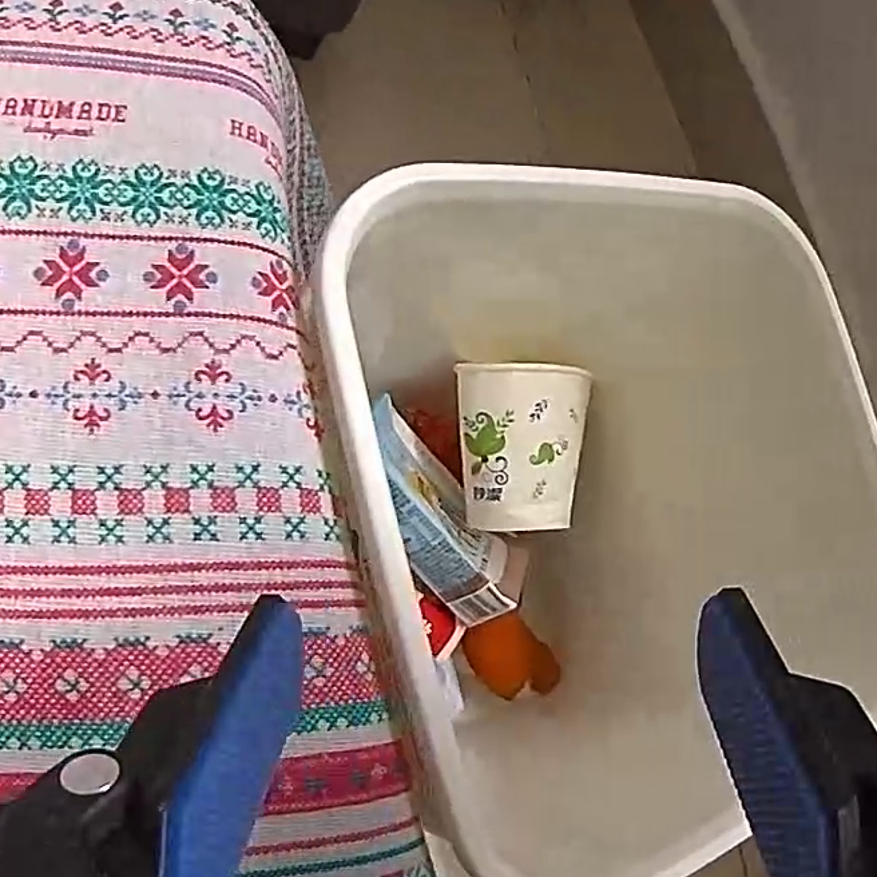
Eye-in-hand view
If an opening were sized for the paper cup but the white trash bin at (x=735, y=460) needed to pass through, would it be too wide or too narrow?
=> Too narrow.
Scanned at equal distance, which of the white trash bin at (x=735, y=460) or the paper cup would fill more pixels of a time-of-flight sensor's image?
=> The white trash bin.
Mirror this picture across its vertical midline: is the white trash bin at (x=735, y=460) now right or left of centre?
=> Left.
